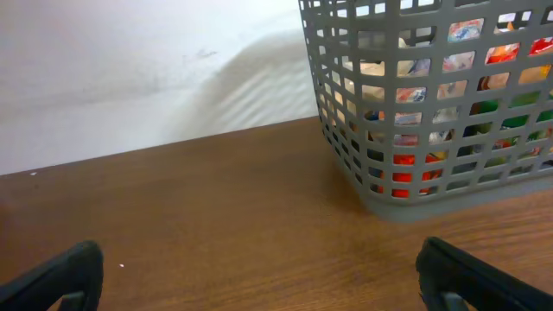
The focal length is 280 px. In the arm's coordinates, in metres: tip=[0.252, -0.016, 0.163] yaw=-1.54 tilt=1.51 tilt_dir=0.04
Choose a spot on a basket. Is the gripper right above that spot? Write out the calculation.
Basket: at (346, 130)
Where the gripper would land: below the image
Offset right in the image ≈ 0.072 m
Offset up in the image ≈ 0.227 m
Image right, in the arm's axes = (cos(yaw), sin(yaw)) = (cos(-1.54), sin(-1.54)) = (0.031, -1.000)
Image up, in the arm's axes = (-sin(yaw), cos(yaw)) = (1.000, 0.031)
Move = offset right × image right + offset up × image up = 0.072 × (0.031, -1.000) + 0.227 × (1.000, 0.031) = (0.229, -0.065) m
Goal = tip + move = (0.252, -0.016) + (0.229, -0.065) = (0.481, -0.081) m
Distance to move = √(0.229² + (-0.065)²) = 0.238 m
Lined up (within 0.02 m)? 0.238 ≥ 0.02, so no
